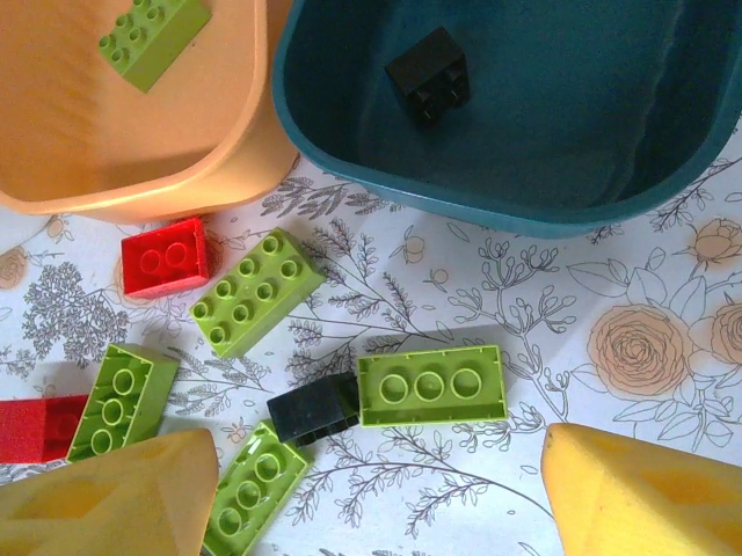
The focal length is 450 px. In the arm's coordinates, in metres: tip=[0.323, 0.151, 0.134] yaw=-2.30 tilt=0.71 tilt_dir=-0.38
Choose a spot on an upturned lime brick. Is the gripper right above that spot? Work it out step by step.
Upturned lime brick: at (431, 386)
Going straight down, the gripper lands at: (448, 411)
Offset right in the picture ≈ -0.007 m
Offset up in the picture ≈ 0.011 m
Picture right, in the arm's axes = (cos(yaw), sin(yaw)) = (cos(-2.30), sin(-2.30)) = (-0.666, -0.746)
Picture up, in the arm's axes = (-sin(yaw), cos(yaw)) = (0.746, -0.666)
Move = offset right · picture right + offset up · picture up = -0.007 · (-0.666, -0.746) + 0.011 · (0.746, -0.666) = (0.013, -0.002) m
Goal = tip + move = (0.323, 0.151) + (0.013, -0.002) = (0.336, 0.149) m
Length of the move = √(0.013² + (-0.002)²) = 0.013 m
Lined up (within 0.02 m)? 0.013 < 0.02, so yes
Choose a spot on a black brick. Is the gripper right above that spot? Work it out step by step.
Black brick: at (314, 408)
Going straight down, the gripper lands at: (448, 411)
Offset right in the picture ≈ -0.052 m
Offset up in the picture ≈ 0.003 m
Picture right, in the arm's axes = (cos(yaw), sin(yaw)) = (cos(-2.30), sin(-2.30)) = (-0.666, -0.746)
Picture up, in the arm's axes = (-sin(yaw), cos(yaw)) = (0.746, -0.666)
Move = offset right · picture right + offset up · picture up = -0.052 · (-0.666, -0.746) + 0.003 · (0.746, -0.666) = (0.037, 0.037) m
Goal = tip + move = (0.323, 0.151) + (0.037, 0.037) = (0.360, 0.188) m
Length of the move = √(0.037² + 0.037²) = 0.052 m
Lined up (within 0.02 m)? 0.052 ≥ 0.02, so no
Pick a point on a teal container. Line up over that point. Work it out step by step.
Teal container: at (581, 127)
Going straight down, the gripper lands at: (448, 411)
Offset right in the picture ≈ 0.067 m
Offset up in the picture ≈ 0.126 m
Picture right, in the arm's axes = (cos(yaw), sin(yaw)) = (cos(-2.30), sin(-2.30)) = (-0.666, -0.746)
Picture up, in the arm's axes = (-sin(yaw), cos(yaw)) = (0.746, -0.666)
Move = offset right · picture right + offset up · picture up = 0.067 · (-0.666, -0.746) + 0.126 · (0.746, -0.666) = (0.049, -0.134) m
Goal = tip + move = (0.323, 0.151) + (0.049, -0.134) = (0.372, 0.017) m
Length of the move = √(0.049² + (-0.134)²) = 0.143 m
Already lined up (within 0.02 m)? 0.143 ≥ 0.02, so no
